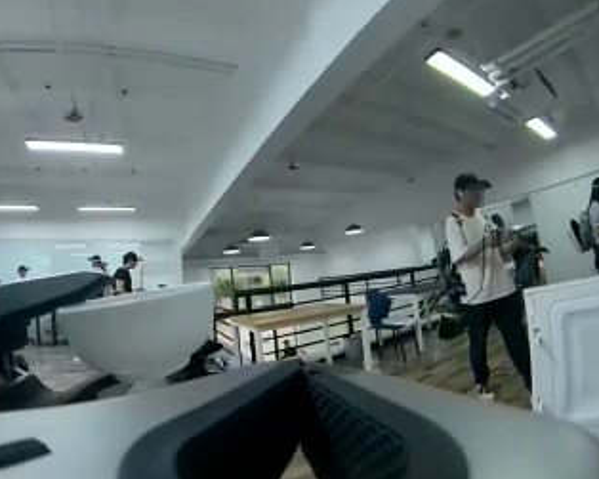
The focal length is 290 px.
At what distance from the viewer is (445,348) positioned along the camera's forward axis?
316.6 cm

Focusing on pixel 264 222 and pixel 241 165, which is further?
pixel 264 222

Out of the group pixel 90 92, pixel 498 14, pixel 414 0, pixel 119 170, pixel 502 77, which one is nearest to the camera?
pixel 414 0

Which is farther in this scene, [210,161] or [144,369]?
[210,161]

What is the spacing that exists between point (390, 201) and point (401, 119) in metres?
1.804

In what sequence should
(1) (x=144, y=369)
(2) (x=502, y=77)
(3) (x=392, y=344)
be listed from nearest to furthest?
(1) (x=144, y=369)
(2) (x=502, y=77)
(3) (x=392, y=344)

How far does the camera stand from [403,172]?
17.197 ft

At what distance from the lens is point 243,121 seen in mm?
2478

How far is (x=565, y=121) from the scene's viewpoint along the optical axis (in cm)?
319.7

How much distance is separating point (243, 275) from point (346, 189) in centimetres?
244.5

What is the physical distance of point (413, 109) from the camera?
350.8 cm

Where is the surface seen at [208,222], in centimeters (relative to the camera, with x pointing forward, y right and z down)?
(428.4, -138.3, -25.3)

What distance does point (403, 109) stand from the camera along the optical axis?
349.2 centimetres

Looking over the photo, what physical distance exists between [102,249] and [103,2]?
4.902 metres

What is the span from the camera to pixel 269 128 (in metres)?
1.941

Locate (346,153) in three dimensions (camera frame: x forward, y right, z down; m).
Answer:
(4.651, 0.786, -1.437)

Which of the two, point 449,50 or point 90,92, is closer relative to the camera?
point 449,50

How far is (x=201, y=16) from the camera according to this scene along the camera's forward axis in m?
2.033

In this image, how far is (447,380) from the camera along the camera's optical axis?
222.9cm

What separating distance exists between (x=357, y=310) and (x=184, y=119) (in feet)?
11.047

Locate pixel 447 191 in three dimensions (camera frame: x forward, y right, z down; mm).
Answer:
(5042, 2802, -875)

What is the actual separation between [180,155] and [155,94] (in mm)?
1694

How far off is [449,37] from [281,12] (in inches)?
55.62
